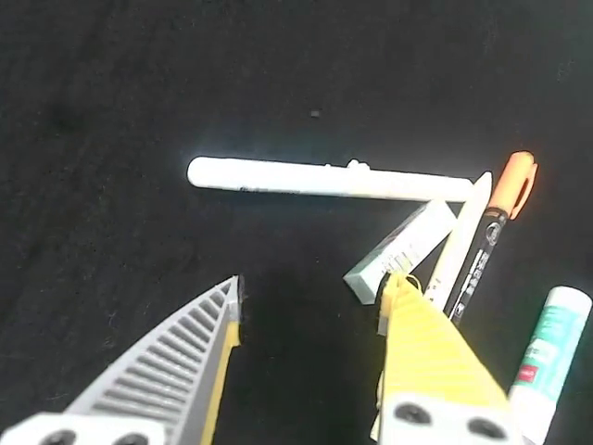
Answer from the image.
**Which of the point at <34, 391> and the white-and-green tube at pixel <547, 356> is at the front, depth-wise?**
The point at <34, 391> is closer.

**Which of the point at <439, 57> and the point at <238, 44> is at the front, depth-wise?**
The point at <238, 44> is closer.

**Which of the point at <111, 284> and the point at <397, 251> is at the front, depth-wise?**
The point at <111, 284> is closer.

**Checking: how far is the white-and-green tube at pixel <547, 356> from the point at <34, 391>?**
Roughly 221 mm in a straight line.

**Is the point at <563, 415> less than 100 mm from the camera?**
No

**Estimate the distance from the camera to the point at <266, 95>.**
191 mm.

